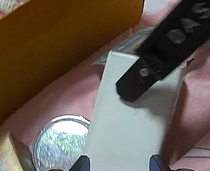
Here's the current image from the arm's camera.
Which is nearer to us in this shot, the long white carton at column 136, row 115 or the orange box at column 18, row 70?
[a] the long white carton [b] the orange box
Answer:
a
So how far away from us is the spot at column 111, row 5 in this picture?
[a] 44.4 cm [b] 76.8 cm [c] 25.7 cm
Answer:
c
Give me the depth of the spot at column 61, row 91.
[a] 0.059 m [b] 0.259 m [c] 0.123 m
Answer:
b
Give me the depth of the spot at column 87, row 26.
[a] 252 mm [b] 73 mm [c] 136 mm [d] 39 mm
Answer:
a
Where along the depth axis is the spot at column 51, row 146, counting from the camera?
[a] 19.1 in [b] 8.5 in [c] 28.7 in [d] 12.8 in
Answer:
b
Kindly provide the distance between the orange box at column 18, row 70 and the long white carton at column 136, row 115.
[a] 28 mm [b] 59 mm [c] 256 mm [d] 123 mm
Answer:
d
